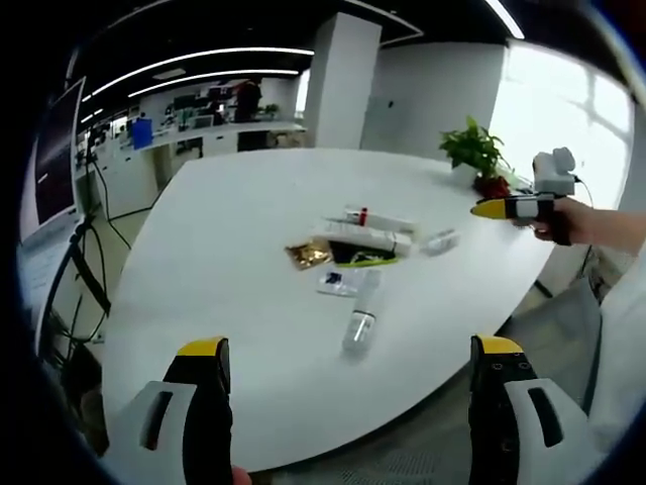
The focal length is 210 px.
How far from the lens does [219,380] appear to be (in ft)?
0.21

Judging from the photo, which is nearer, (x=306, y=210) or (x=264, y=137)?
(x=306, y=210)

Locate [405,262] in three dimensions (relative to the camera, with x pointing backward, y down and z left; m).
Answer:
(-0.380, 0.025, -0.114)

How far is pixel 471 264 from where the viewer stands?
0.41 metres

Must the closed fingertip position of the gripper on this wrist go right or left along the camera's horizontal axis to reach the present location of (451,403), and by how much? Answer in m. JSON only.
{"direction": "right", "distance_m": 0.128}

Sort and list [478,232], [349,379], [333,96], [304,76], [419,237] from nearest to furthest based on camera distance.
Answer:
[349,379], [419,237], [478,232], [333,96], [304,76]

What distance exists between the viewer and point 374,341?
0.799ft

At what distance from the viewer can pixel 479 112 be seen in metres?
1.68

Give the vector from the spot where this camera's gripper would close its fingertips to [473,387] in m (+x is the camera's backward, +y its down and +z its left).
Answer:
(0.059, 0.010, -0.060)

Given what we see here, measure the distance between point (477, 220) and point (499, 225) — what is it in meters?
0.12

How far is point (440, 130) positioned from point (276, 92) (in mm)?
4542

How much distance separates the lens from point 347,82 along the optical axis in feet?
7.13

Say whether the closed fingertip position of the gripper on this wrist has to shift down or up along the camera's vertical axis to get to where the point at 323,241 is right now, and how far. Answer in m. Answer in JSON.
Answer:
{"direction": "up", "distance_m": 0.062}

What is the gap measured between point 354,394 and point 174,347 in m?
0.22

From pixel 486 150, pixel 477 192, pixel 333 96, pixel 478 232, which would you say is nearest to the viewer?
pixel 478 232

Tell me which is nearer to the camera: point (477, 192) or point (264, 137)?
point (477, 192)

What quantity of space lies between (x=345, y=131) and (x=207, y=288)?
3.00 m

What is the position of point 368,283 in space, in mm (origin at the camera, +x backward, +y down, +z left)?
(-287, 47, -35)

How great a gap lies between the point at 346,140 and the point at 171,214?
2879 millimetres

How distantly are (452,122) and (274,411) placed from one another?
2.90 metres

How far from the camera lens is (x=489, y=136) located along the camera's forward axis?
2.647ft

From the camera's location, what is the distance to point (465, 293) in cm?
33.0

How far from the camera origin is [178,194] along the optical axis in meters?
0.49

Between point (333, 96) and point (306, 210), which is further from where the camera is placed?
point (333, 96)

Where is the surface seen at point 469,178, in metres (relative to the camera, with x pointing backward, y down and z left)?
(-0.918, -0.361, -0.651)

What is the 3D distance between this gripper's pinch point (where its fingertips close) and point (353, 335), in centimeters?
10.7

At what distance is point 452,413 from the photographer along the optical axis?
164 millimetres
